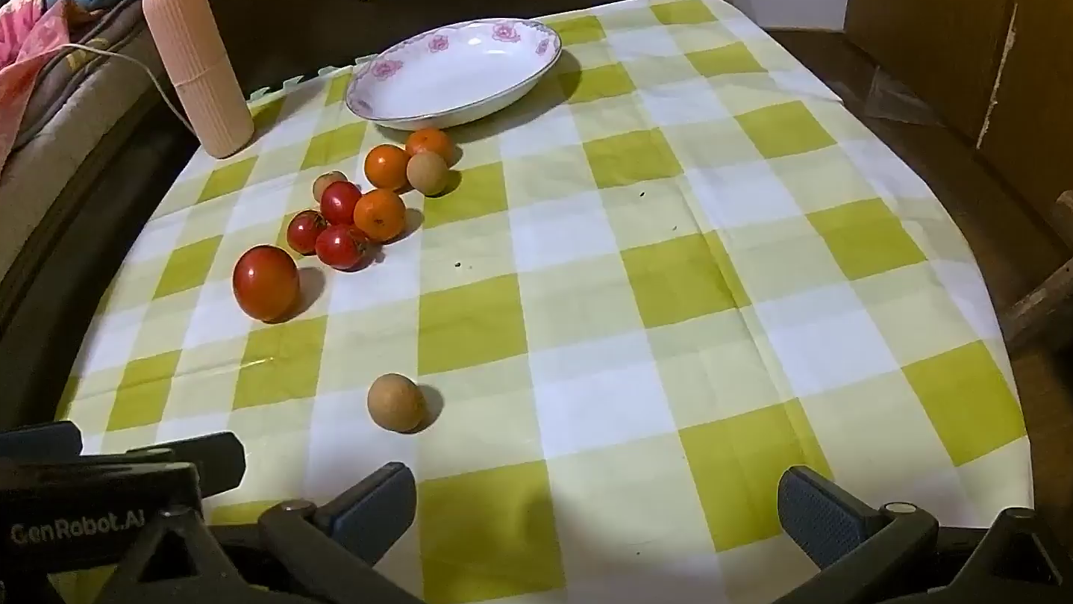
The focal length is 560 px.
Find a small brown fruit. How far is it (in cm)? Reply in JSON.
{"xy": [395, 400], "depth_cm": 22.7}
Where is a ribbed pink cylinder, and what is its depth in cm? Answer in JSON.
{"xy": [179, 16], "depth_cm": 29.9}
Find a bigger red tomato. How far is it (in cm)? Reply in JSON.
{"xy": [266, 285], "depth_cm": 26.8}
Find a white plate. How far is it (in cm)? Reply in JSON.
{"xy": [457, 73], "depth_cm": 44.0}
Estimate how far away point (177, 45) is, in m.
0.317
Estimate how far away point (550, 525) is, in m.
0.207
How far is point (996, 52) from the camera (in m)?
0.512
